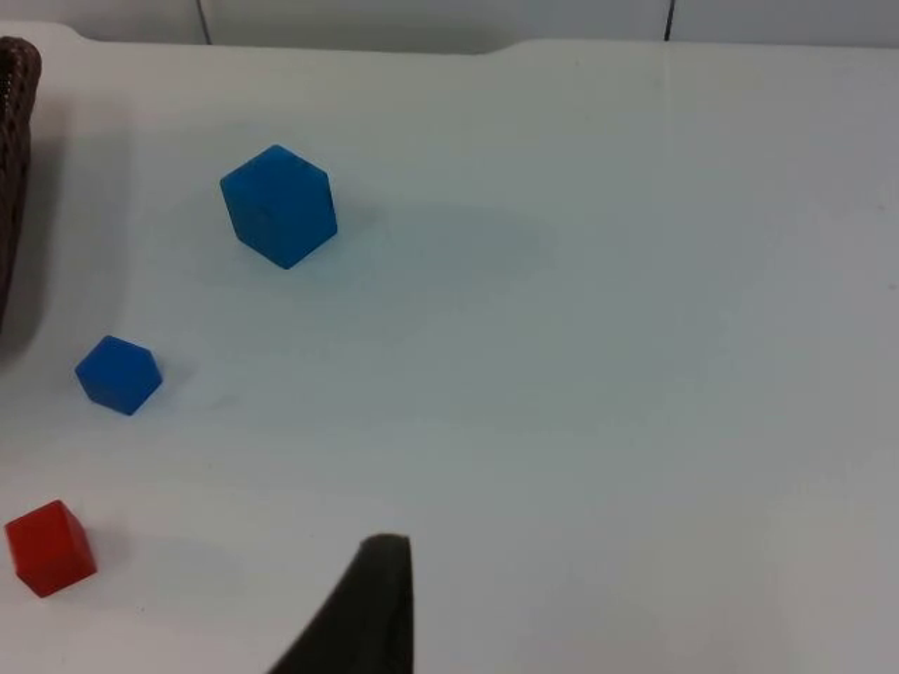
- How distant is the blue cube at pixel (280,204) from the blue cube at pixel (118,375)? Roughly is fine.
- 14 centimetres.
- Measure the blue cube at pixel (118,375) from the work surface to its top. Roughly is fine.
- 3 centimetres.
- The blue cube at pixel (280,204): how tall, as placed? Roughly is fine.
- 5 centimetres.
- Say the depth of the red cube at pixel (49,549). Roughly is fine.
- 40 centimetres.
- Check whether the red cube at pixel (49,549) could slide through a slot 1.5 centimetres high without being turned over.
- No.
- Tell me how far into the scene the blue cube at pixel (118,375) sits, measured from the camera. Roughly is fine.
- 47 centimetres.
